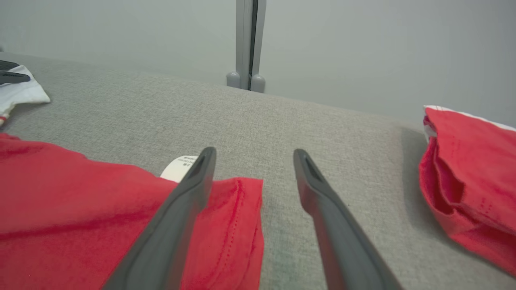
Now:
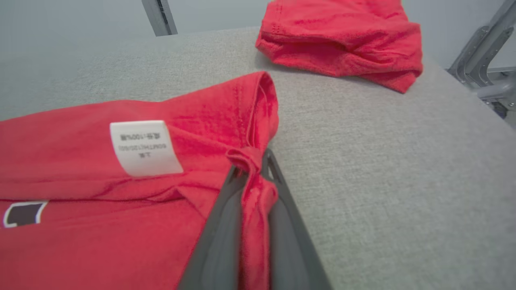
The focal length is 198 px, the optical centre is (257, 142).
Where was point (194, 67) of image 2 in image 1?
hidden
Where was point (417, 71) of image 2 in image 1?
out of view
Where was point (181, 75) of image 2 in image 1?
hidden
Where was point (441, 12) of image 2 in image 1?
out of view
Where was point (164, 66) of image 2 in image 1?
[277, 170]
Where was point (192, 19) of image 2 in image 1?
[277, 62]
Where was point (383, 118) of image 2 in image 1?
out of view
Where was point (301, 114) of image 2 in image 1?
out of view
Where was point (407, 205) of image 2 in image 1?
out of view
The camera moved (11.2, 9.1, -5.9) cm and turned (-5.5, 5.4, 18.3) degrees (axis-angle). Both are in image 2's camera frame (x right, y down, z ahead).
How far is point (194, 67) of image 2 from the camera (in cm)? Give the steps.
In image 1: hidden, so can't triangulate
Depth by eye ≈ 22.1 cm
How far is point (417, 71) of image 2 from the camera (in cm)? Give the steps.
In image 1: out of view, so can't triangulate
Depth by eye ≈ 18.4 cm
